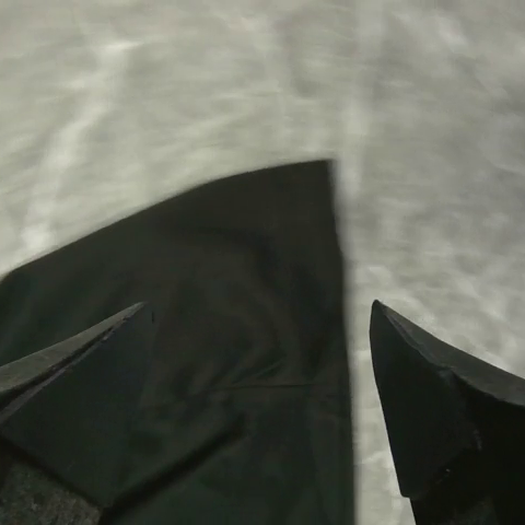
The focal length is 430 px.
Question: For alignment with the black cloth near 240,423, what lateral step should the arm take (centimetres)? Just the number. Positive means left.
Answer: +2.0

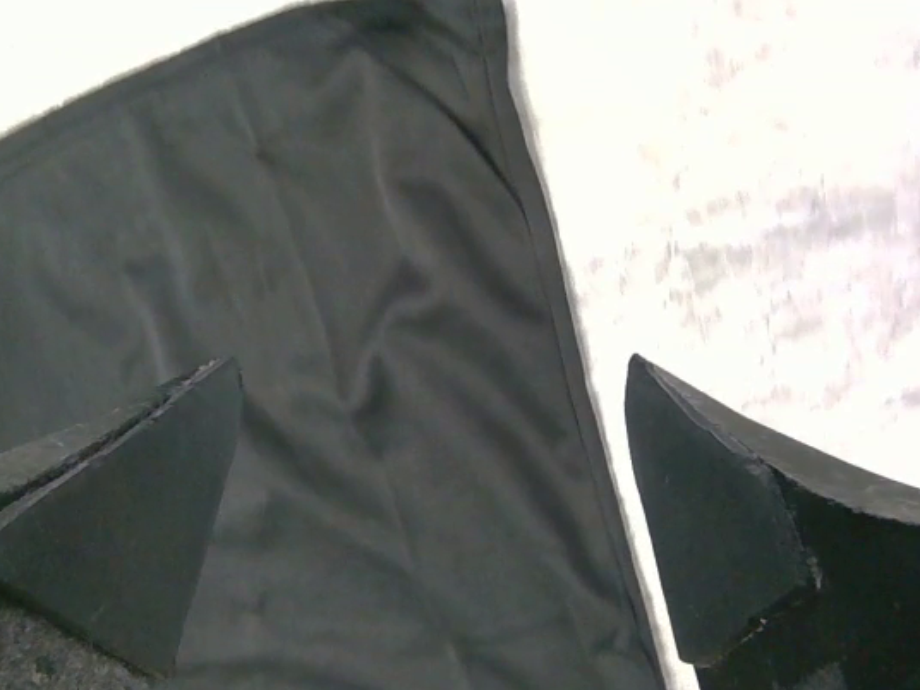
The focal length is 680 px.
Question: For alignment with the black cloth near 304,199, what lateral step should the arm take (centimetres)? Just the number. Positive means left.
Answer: +5.3

